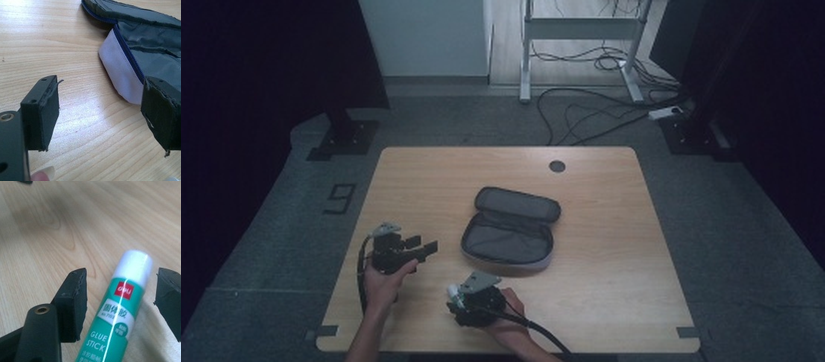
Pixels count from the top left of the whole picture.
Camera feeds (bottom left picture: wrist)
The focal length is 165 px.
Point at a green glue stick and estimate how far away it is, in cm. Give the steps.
Location: (114, 313)
Edges: (101, 303), (135, 318)
Apparent size = √((135 − 101)² + (318 − 303)²) = 37 px
True size ≈ 2.4 cm
Distance from the camera = focal length × true size ÷ apparent size = 165 × 2.4 ÷ 37 = 10.7 cm
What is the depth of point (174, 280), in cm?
8.2
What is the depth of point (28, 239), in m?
0.173
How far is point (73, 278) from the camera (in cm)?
8.7
